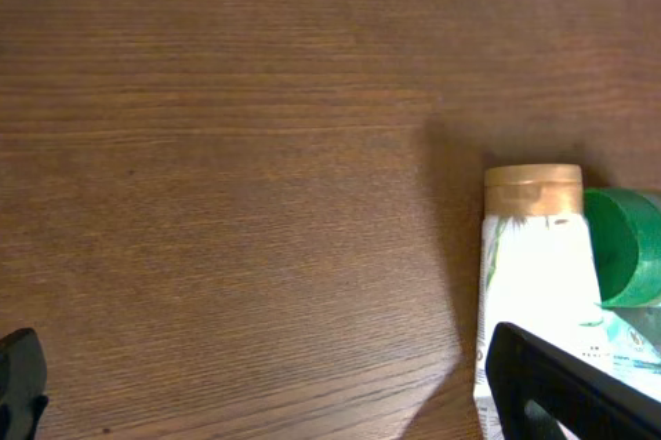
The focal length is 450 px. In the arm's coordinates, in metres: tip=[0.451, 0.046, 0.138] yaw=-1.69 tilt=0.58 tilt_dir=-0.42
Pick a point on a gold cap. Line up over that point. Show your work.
Gold cap: at (533, 189)
Going straight down, the gripper lands at: (213, 282)
Gap right in the picture ≈ 0.167 m
Gap up in the picture ≈ 0.051 m
Picture right, in the arm's axes = (cos(yaw), sin(yaw)) = (cos(-1.69), sin(-1.69)) = (-0.119, -0.993)
Picture up, in the arm's axes = (-sin(yaw), cos(yaw)) = (0.993, -0.119)
Move = gap right × picture right + gap up × picture up = 0.167 × (-0.119, -0.993) + 0.051 × (0.993, -0.119) = (0.031, -0.172) m
Goal = tip + move = (0.451, 0.046) + (0.031, -0.172) = (0.482, -0.126) m
Length of the move = √(0.031² + (-0.172)²) = 0.175 m
Lined up before the move (within 0.02 m)? 0.175 ≥ 0.02, so no
